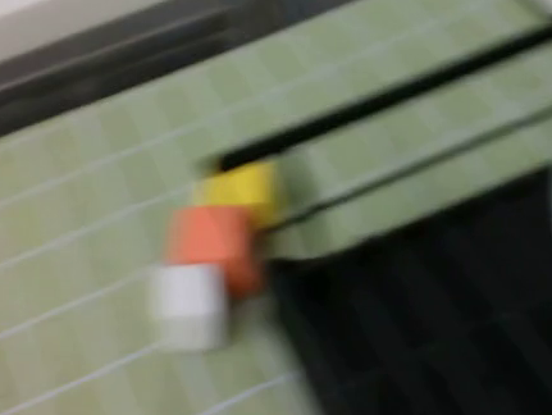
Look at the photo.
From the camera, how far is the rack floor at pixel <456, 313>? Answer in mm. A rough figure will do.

About 349mm.

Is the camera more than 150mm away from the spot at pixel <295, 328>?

Yes.

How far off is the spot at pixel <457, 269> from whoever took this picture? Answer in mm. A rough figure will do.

About 364mm.

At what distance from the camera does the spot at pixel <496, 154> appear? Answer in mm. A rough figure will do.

About 419mm.

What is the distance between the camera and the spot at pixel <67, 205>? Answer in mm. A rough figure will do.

About 454mm.

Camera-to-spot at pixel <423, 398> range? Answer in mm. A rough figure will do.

About 332mm.

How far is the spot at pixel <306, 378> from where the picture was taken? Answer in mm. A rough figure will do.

About 357mm.

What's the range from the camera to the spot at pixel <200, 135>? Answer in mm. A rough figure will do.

About 460mm.

